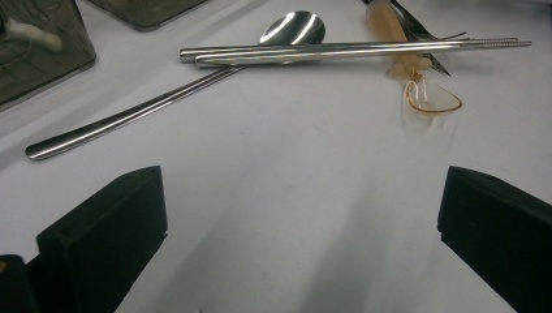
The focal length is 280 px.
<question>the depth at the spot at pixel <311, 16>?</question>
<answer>19.1 centimeters</answer>
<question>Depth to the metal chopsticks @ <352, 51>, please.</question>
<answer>18.8 centimeters</answer>
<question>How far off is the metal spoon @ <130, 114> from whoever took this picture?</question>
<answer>14.9 centimeters</answer>
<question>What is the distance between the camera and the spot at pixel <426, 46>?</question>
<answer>19.3 centimeters</answer>
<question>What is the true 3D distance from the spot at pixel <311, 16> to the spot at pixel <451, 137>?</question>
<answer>12.0 centimeters</answer>
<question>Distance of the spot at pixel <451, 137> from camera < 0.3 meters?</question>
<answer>yep</answer>
